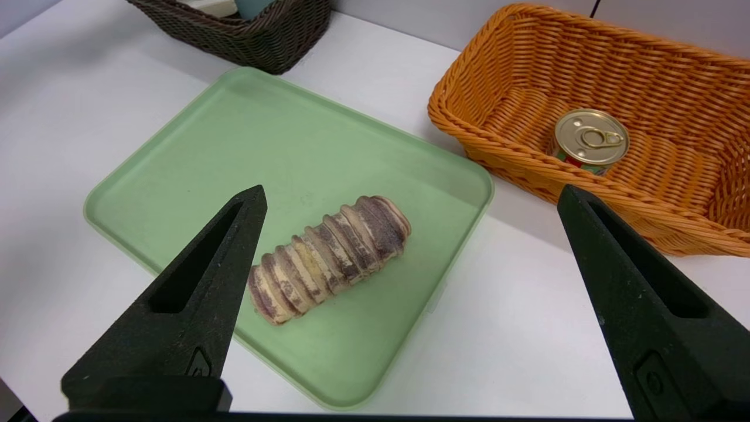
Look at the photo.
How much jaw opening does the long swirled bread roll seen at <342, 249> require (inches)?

2.5 in

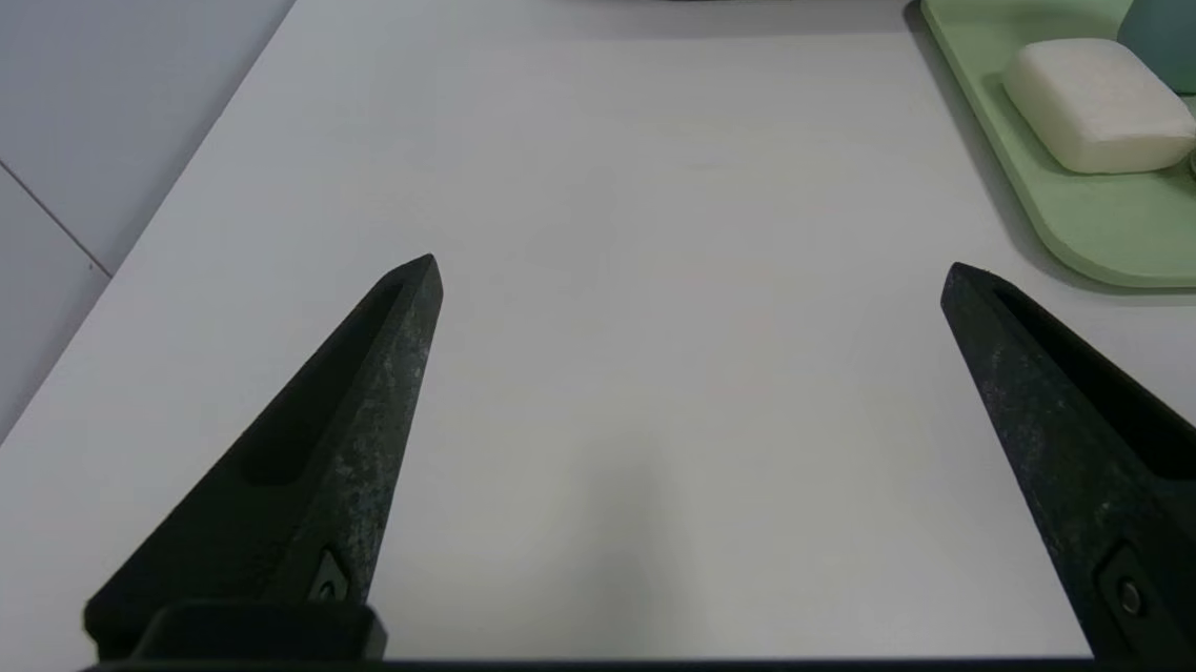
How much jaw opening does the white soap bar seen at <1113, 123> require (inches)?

3.5 in

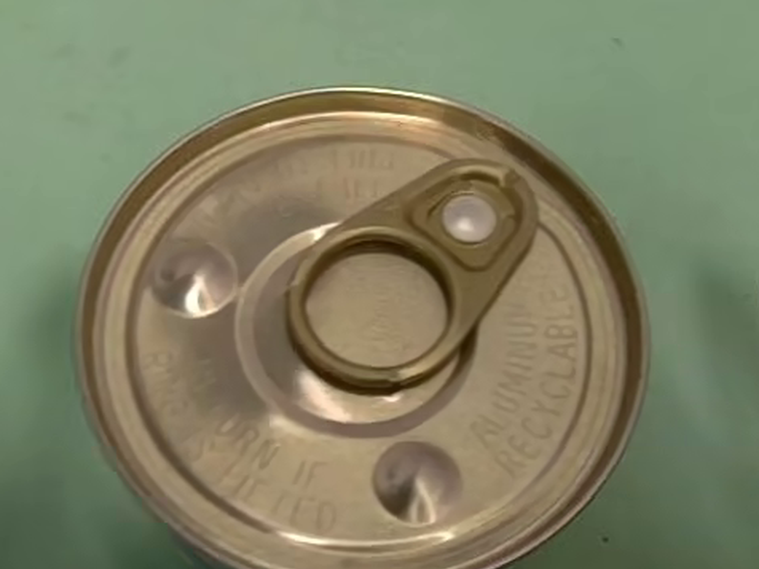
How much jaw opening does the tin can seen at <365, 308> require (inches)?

2.5 in

